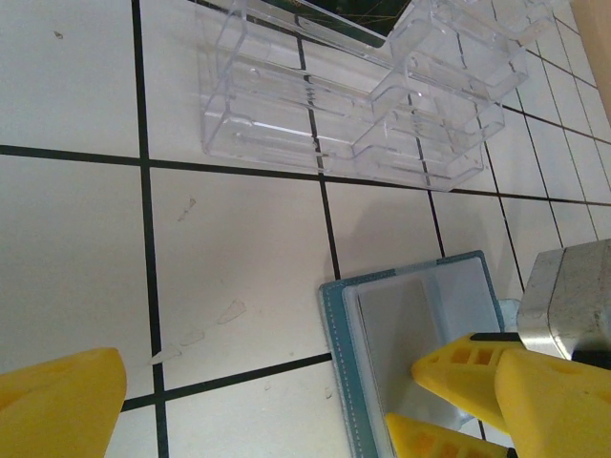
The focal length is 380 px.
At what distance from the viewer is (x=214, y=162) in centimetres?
18.8

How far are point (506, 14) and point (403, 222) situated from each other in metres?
0.380

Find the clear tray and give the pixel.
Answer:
(352,105)

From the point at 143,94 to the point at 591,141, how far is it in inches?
23.09

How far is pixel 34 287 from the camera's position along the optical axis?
0.444 ft

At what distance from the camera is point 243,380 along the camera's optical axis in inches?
6.65

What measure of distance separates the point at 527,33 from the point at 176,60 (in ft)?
1.575

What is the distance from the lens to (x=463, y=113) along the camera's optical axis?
33.2 cm

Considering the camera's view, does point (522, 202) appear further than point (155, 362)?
Yes

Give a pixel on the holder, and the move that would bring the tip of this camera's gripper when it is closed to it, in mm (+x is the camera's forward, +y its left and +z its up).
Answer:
(410,323), offset (128, -62, -20)

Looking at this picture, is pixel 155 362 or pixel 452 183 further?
pixel 452 183

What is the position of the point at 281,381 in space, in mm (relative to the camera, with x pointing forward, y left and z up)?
(179, 11, -71)

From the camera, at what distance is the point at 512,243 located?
0.329 meters

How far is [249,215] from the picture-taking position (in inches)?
7.56

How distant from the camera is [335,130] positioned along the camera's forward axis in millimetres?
240

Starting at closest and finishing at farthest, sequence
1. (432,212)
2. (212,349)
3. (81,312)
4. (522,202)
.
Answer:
(81,312) < (212,349) < (432,212) < (522,202)

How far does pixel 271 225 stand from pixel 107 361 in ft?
0.390

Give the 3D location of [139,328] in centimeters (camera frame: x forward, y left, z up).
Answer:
(15.1, 6.6, -3.9)

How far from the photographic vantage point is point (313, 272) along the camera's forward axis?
20.5cm
